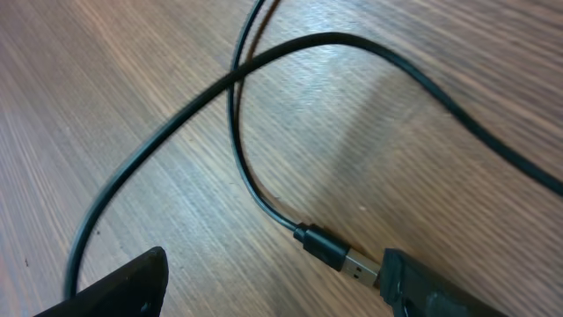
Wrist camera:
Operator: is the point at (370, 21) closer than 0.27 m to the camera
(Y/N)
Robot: Y
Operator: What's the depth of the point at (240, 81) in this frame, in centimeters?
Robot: Estimated at 13.8 cm.
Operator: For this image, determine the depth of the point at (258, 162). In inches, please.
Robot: Roughly 5.3 in.
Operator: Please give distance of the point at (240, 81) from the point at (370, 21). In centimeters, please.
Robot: approx 6.3 cm
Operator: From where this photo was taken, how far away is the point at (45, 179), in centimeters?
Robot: Approximately 23.2 cm.
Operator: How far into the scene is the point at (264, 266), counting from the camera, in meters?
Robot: It's about 0.132 m away.
